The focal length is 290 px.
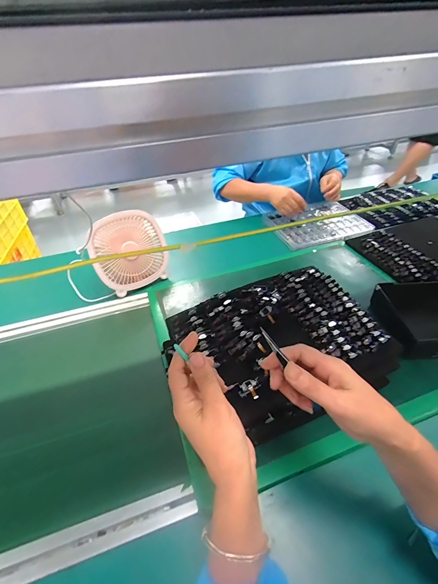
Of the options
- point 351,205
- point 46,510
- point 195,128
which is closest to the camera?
point 195,128

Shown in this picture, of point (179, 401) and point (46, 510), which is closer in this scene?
point (179, 401)

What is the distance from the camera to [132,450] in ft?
1.51

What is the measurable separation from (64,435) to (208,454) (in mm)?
359

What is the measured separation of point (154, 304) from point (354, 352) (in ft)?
1.43

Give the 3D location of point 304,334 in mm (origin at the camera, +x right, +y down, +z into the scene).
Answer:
(141, 70, 469)

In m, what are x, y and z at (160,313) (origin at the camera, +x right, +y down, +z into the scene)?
(-0.133, 0.048, 0.645)

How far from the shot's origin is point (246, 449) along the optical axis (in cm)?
25.4

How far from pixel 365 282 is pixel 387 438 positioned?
47.6 centimetres

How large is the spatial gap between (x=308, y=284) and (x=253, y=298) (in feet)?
0.37

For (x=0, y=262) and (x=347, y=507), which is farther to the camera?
(x=0, y=262)

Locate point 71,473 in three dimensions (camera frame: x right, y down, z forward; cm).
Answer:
(-22.9, 28.2, 44.3)

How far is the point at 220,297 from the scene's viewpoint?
54.9cm

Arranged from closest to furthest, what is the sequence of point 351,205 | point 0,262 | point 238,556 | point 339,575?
point 238,556, point 339,575, point 351,205, point 0,262

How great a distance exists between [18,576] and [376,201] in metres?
1.19

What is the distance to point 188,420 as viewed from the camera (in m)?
0.26

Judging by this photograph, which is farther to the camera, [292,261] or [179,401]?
[292,261]

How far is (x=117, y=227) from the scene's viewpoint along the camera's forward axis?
0.71 metres

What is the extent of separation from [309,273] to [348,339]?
6.69 inches

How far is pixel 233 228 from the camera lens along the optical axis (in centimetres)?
100.6

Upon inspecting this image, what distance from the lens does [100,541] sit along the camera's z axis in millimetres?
374

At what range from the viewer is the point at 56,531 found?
0.39 meters

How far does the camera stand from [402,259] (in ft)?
2.27
